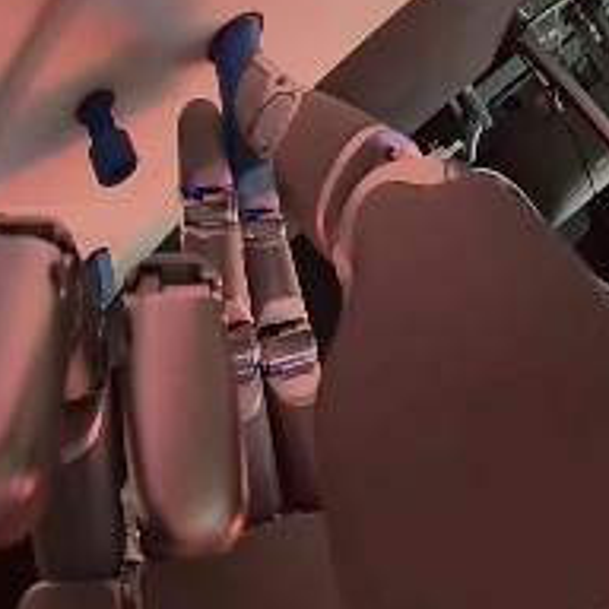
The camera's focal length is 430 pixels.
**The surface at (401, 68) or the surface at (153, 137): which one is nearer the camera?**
the surface at (153, 137)

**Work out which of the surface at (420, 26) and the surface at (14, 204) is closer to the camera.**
the surface at (14, 204)

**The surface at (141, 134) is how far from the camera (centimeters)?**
14.6 cm

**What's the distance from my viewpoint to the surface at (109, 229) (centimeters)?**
19.3 cm

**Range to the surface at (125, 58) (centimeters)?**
10.8 cm

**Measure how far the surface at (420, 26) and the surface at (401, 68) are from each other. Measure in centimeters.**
5.3 cm

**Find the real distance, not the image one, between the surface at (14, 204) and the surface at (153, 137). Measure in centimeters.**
5.6 cm

